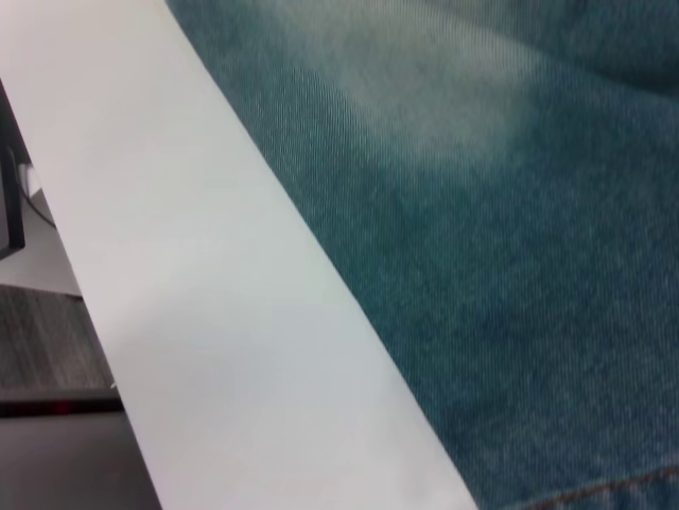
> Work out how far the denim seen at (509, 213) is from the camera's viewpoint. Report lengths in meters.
0.201
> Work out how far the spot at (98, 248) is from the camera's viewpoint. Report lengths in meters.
0.287
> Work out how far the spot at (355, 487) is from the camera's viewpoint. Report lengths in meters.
0.214
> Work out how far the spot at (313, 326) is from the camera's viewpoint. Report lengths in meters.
0.231
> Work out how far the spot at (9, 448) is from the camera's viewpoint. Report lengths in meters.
0.472
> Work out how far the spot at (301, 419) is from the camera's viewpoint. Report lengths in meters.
0.227
